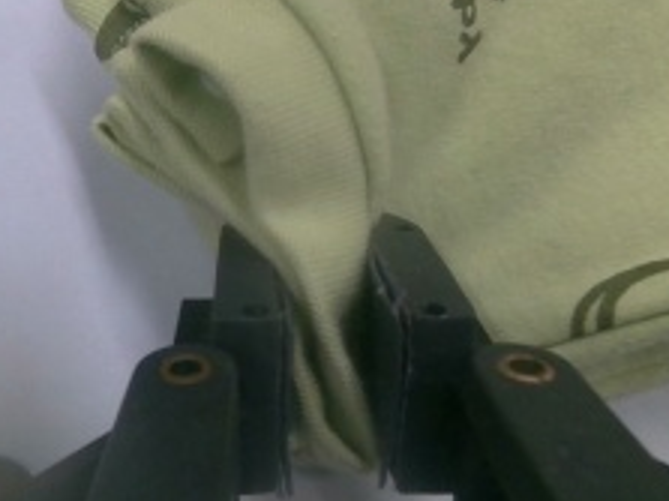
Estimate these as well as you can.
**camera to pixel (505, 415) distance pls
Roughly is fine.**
roughly 0.07 m

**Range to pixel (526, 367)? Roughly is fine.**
roughly 0.07 m

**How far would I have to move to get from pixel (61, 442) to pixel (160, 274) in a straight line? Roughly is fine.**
roughly 0.03 m

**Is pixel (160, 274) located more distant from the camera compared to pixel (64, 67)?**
no

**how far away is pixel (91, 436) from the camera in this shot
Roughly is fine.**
roughly 0.11 m

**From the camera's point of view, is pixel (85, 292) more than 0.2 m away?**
no

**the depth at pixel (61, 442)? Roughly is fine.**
roughly 0.10 m

